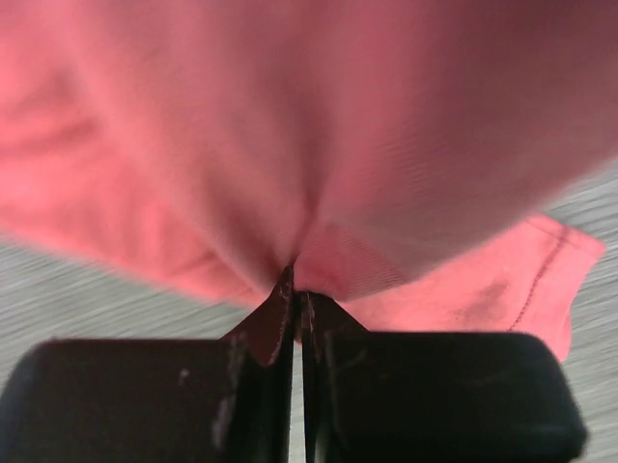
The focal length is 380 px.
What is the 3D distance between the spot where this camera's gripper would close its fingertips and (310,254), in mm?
12

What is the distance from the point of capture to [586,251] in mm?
165

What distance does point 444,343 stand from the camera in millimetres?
34

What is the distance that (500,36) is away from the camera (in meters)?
0.145

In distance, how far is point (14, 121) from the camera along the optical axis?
6.19 inches

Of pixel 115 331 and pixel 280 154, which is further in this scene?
pixel 115 331

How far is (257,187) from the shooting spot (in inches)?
6.20

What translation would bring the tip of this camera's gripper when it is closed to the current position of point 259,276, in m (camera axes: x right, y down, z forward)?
(-0.019, 0.000, 0.015)

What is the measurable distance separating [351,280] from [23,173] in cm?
14.6

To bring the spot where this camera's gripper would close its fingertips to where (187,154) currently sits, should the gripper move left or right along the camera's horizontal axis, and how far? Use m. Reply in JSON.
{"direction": "left", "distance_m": 0.046}

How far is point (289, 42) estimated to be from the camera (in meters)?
0.148

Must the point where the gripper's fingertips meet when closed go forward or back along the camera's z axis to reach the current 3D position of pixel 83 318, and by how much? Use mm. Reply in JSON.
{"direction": "forward", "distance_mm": 30}

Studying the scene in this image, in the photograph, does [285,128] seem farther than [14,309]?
No

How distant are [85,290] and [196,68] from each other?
0.114m

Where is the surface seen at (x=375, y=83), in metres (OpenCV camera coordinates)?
(0.026, -0.059, 0.149)

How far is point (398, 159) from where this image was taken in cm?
15.3

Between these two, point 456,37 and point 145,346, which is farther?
point 456,37

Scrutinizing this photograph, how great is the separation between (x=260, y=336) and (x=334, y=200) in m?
0.085

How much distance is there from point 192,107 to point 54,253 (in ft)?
0.313

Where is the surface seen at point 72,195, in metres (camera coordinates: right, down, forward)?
(-0.102, -0.017, 0.162)

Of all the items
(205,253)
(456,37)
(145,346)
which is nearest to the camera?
(145,346)

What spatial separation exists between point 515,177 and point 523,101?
30 millimetres

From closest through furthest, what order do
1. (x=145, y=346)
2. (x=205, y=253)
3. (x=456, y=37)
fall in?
(x=145, y=346)
(x=456, y=37)
(x=205, y=253)

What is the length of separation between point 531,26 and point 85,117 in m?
0.182

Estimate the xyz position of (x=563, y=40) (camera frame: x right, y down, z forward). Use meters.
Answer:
(0.097, -0.074, 0.144)

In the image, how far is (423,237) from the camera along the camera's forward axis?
157 mm

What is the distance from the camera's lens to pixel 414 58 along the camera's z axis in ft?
0.479
